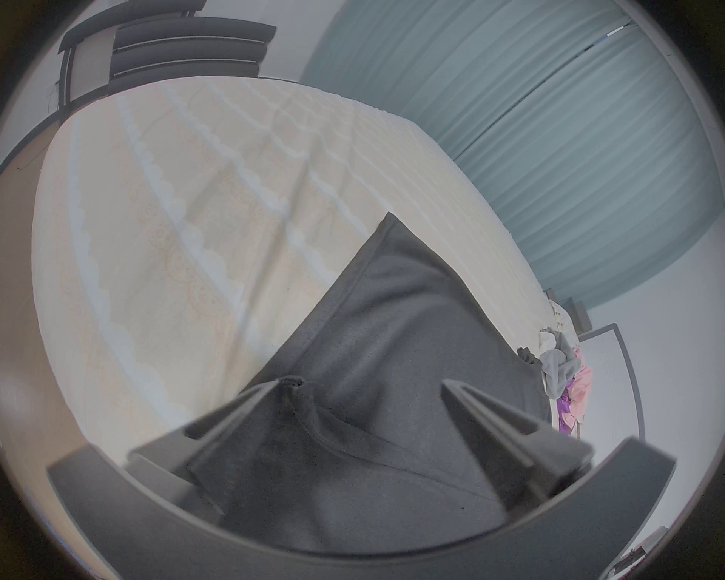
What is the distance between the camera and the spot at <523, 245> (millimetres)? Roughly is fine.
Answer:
I'd say 1233 millimetres.
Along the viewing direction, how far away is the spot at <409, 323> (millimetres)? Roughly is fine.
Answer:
I'd say 185 millimetres.
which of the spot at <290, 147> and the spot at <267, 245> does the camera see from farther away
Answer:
It would be the spot at <290, 147>.
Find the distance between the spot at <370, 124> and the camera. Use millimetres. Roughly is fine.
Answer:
That's 446 millimetres.
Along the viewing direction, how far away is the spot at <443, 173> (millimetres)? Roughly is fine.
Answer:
615 millimetres from the camera.
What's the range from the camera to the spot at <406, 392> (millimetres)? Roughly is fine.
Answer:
Looks like 151 millimetres.
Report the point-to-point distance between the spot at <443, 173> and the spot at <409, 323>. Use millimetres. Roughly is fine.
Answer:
Straight line: 675 millimetres.
